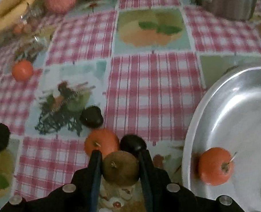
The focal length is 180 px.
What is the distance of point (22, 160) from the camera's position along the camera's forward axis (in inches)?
7.91

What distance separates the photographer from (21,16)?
0.985 ft

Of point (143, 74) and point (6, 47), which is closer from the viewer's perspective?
point (143, 74)

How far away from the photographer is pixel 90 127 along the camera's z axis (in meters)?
0.194

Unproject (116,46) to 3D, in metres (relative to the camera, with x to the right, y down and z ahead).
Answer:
(-0.020, -0.089, 0.255)

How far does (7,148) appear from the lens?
0.700 ft

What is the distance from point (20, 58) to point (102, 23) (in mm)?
178

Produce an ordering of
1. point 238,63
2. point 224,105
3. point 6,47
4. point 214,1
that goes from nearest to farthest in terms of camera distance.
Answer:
point 224,105 → point 238,63 → point 214,1 → point 6,47

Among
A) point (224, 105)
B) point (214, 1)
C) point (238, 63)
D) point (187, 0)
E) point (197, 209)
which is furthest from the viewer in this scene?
point (187, 0)

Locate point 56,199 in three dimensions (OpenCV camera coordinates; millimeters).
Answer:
(-33, 42, 66)

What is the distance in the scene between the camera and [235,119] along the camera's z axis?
17.4 centimetres

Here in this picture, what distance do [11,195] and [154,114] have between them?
22.3 cm

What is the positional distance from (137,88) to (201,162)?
0.383 ft

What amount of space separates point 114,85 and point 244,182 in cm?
19.6

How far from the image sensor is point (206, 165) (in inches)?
5.46

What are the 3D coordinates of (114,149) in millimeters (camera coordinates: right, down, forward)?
(-15, 43, 166)

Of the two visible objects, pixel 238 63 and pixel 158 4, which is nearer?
pixel 238 63

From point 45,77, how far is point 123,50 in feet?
0.438

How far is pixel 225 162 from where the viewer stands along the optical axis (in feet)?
0.432

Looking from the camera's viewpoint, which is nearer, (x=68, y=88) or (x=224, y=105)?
(x=224, y=105)

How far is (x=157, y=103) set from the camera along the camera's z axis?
203 millimetres

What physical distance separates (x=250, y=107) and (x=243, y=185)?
8.9 centimetres

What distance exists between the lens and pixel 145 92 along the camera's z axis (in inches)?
8.32
